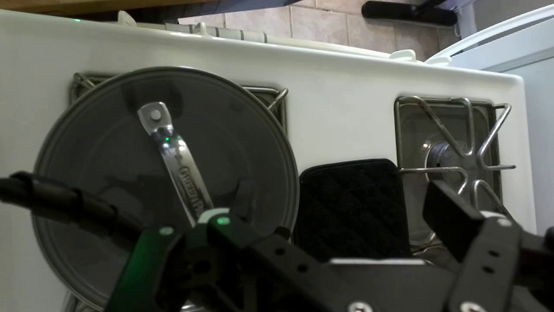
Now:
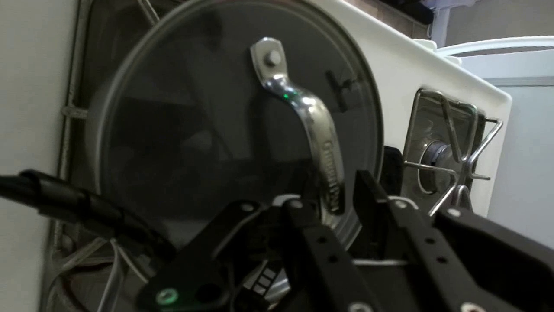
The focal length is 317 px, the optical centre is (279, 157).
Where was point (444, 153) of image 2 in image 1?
[447, 152]
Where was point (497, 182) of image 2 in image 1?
[538, 167]
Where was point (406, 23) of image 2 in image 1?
[428, 30]
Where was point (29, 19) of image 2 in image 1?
[42, 133]
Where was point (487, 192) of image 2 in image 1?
[526, 180]
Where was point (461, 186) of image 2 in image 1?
[476, 181]
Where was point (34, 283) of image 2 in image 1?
out of view
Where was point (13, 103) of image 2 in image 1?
hidden
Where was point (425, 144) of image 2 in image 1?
[427, 147]
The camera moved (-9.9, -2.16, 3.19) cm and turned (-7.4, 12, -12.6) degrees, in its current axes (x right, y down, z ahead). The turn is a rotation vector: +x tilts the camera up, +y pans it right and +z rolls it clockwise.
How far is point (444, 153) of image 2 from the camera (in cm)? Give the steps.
Match in image 1: (447, 152)
Lens distortion: small
With the camera's turn undone = (447, 152) rotated by (7.4, -12, 12.6) degrees = (372, 140)
Parallax in x = 372 - 444 = -72 px
Pixels from centre = 372 - 279 = 93 px
Depth = (focal length · move right - pixels from centre · move ahead) / parallax = (317 · (-9.9) - 93 · 3.19) / (-72) = (-3138.3 - 296.67) / (-72) = -3434.97 / (-72) = 47.7 cm
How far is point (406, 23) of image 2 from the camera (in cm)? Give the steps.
Match in image 1: (428, 30)
Lens distortion: small
With the camera's turn undone = (428, 30) rotated by (7.4, -12, 12.6) degrees = (386, 21)
Parallax in x = 386 - 406 = -20 px
Pixels from centre = 386 - 279 = 107 px
Depth = (focal length · move right - pixels from centre · move ahead) / parallax = (317 · (-9.9) - 107 · 3.19) / (-20) = (-3138.3 - 341.33) / (-20) = -3479.63 / (-20) = 174.0 cm
